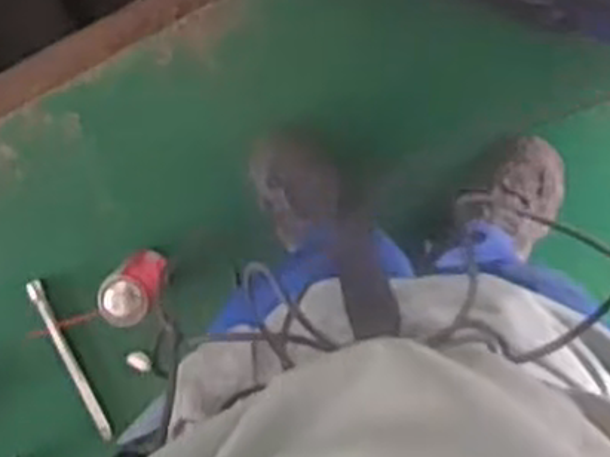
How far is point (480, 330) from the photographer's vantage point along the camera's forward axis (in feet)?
1.969

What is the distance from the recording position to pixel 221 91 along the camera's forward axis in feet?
4.905

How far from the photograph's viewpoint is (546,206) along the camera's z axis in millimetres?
1447

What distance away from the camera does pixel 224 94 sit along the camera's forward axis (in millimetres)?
1496

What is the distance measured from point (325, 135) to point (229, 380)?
2.752 ft

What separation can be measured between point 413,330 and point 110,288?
0.807 metres

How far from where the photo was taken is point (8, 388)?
156.0 centimetres

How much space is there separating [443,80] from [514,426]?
106.8 centimetres

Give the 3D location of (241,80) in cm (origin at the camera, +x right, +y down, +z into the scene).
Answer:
(-8.9, -20.2, 148.7)

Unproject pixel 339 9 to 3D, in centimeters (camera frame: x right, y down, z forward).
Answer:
(4.4, -28.7, 142.3)

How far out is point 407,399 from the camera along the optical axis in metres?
0.466

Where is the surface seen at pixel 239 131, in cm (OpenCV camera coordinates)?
(-9.1, -13.5, 150.3)

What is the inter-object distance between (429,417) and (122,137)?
1.131 meters

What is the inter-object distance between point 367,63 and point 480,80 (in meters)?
0.149

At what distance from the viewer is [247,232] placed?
1.519m

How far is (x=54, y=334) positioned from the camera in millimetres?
1527

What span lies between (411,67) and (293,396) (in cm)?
94.1

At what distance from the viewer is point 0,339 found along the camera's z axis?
60.97 inches
